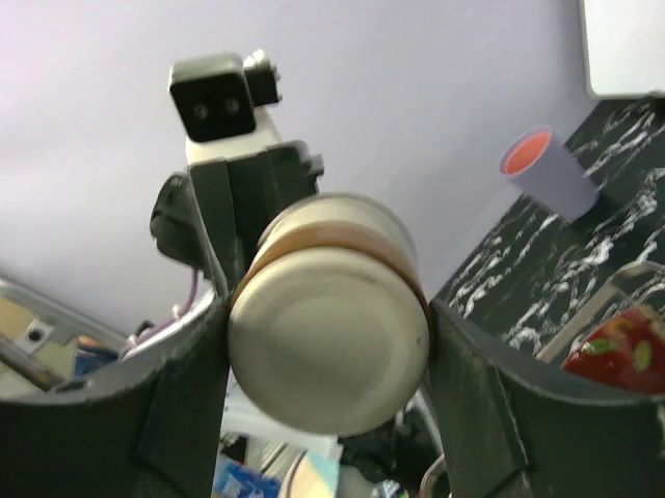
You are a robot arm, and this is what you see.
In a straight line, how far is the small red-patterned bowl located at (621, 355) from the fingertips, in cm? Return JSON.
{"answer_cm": 27.0}
